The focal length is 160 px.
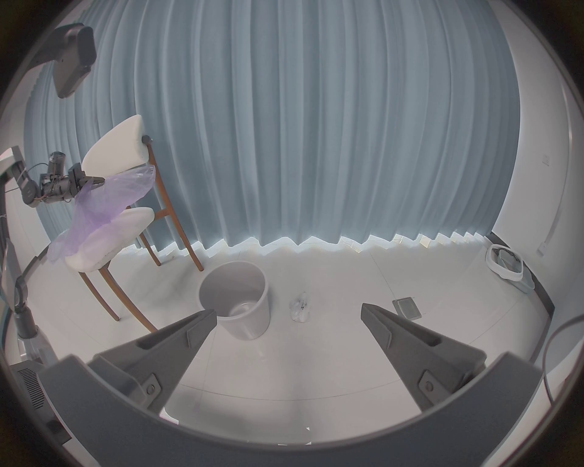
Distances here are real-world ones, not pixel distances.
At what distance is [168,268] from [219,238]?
371 millimetres

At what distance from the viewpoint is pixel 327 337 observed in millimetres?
512

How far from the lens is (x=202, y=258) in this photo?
0.877 metres

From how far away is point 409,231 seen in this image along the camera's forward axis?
906 millimetres

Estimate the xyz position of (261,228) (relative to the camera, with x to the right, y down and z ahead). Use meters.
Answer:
(-0.161, -0.031, 0.862)

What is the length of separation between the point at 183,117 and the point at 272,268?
0.869 m

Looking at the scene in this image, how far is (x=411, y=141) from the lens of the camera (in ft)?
1.957

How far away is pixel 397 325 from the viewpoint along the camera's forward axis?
0.198ft

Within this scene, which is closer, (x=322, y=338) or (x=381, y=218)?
(x=322, y=338)

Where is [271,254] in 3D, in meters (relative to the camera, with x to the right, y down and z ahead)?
(-0.112, 0.113, 0.901)

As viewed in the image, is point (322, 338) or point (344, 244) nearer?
point (322, 338)

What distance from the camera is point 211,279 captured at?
0.493 m

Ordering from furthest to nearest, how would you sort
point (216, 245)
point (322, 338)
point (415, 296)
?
1. point (216, 245)
2. point (415, 296)
3. point (322, 338)

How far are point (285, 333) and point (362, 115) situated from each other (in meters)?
0.971

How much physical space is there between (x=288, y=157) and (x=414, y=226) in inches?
35.37

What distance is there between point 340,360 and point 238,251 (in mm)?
765

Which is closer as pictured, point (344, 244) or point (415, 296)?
point (415, 296)

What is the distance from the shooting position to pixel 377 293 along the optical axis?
64.2 cm

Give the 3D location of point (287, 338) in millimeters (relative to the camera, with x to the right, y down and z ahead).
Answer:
(-13, 384, 517)

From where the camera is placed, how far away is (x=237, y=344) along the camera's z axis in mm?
492

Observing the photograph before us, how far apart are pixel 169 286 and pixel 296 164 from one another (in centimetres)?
90.7

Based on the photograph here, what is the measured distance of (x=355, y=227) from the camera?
88.7cm

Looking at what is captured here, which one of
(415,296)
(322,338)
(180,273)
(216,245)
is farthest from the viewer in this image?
(216,245)
